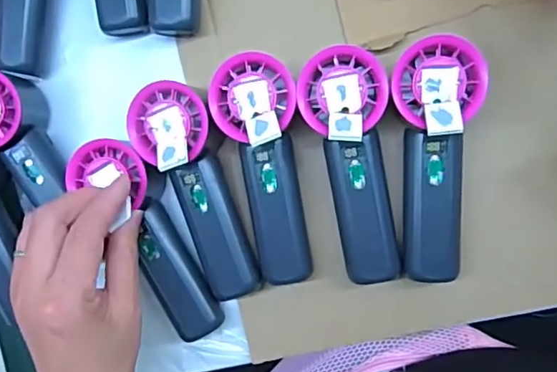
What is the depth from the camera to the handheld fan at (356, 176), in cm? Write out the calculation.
Opposite edges: (339, 44), (356, 283)
True size across the view ~ 16.1 cm
Size in the image = sqrt((356 - 339)**2 + (283 - 44)**2) = 240 px
Focal length ~ 540 px
Distance = focal length * true size / size in the image = 540 * 16.1 / 240 = 36.2 cm
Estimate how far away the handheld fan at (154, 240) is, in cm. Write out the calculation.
Opposite edges: (83, 144), (220, 325)
True size across the view ~ 16.4 cm
Size in the image = sqrt((220 - 83)**2 + (325 - 144)**2) = 227 px
Distance = focal length * true size / size in the image = 540 * 16.4 / 227 = 39.0 cm
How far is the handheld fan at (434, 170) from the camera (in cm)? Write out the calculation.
Opposite edges: (438, 34), (438, 282)
True size across the view ~ 16.4 cm
Size in the image = 282 - 34 = 248 px
Distance = focal length * true size / size in the image = 540 * 16.4 / 248 = 35.7 cm
